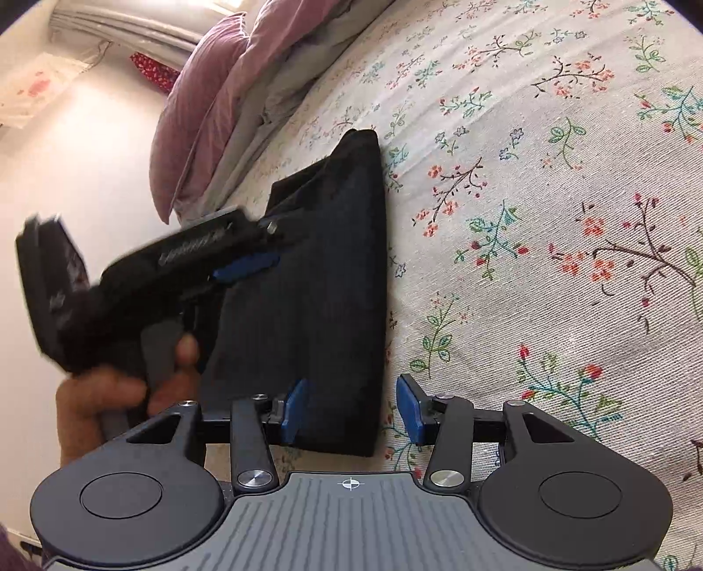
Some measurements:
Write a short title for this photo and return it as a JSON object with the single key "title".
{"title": "Dark Cloth on a Floral Bed"}
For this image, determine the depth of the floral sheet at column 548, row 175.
126 mm.
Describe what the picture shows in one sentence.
A gripper with blue-tipped fingers faces a dark cloth on a bed with flower-patterned bedding, while a hand holds another black device at the left and pillows lie in the background.
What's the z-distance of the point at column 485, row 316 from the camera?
139 mm.
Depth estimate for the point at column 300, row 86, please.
530 mm.
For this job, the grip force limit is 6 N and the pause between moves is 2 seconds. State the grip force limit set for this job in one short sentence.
The grip force limit is 6 N.
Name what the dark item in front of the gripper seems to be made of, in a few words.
Soft woven fabric
